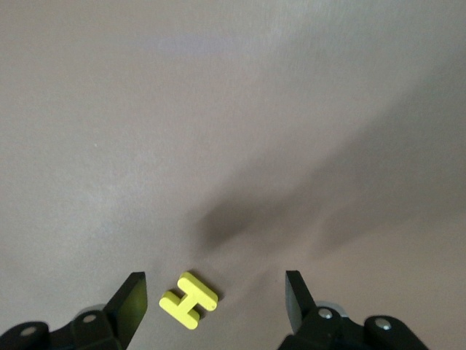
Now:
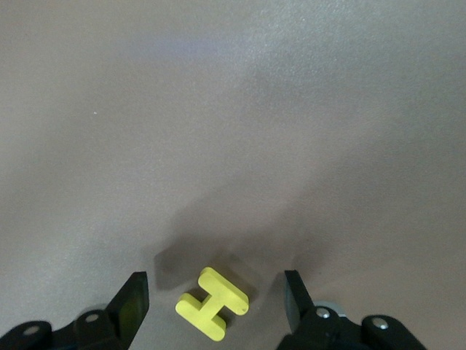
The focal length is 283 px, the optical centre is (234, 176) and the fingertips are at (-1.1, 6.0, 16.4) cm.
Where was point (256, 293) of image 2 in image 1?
[224, 294]
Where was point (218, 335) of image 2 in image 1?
[192, 324]
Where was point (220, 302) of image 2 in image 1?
[195, 300]
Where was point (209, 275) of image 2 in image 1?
[186, 279]
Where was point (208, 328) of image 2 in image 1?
[184, 319]
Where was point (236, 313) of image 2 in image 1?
[207, 309]
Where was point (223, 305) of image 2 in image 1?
[196, 303]
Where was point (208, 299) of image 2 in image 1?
[185, 297]
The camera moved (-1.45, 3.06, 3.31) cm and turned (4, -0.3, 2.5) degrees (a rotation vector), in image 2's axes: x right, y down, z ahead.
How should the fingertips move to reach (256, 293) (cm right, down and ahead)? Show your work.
Match in image 1: (224, 294)
Lens distortion: small
Without the rotation = (224, 294) rotated by (-4, 0.3, -2.5) degrees = (231, 318)
Shift in x = 231 - 256 = -25 px
Pixels from centre = 231 - 234 = -3 px
Depth = (focal length × move right - pixels from centre × move ahead) / shift = (283 × (-1.45) - (-3) × 3.31) / (-25) = (-410.35 - (-9.93)) / (-25) = -400.42 / (-25) = 16.0 cm
Right of the camera = (x - centre x) × depth / focal length = (256 - 234) × 16.0 / 283 = 1.2 cm
Down from the camera = (y - centre y) × depth / focal length = (293 - 176) × 16.0 / 283 = 6.6 cm
Offset = (right, down, depth) - fingertips = (1.2, 6.6, 16.0) - (-1.1, 6.0, 16.4) = (2.3, 0.6, -0.4) cm
Would closing now pinch that exact spot? maybe
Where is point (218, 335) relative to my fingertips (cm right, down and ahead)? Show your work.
Match in image 1: (192, 324)
Lens distortion: small
Without the rotation = (192, 324) rotated by (-4, 0.3, -2.5) degrees = (199, 352)
Shift in x = 199 - 218 = -19 px
Pixels from centre = 199 - 234 = -35 px
Depth = (focal length × move right - pixels from centre × move ahead) / shift = (283 × (-1.45) - (-35) × 3.31) / (-19) = (-410.35 - (-115.85)) / (-19) = -294.5 / (-19) = 15.5 cm
Right of the camera = (x - centre x) × depth / focal length = (218 - 234) × 15.5 / 283 = -0.9 cm
Down from the camera = (y - centre y) × depth / focal length = (335 - 176) × 15.5 / 283 = 8.7 cm
Offset = (right, down, depth) - fingertips = (-0.9, 8.7, 15.5) - (-1.1, 6.0, 16.4) = (0.2, 2.7, -0.9) cm
Would closing now pinch that exact spot? no
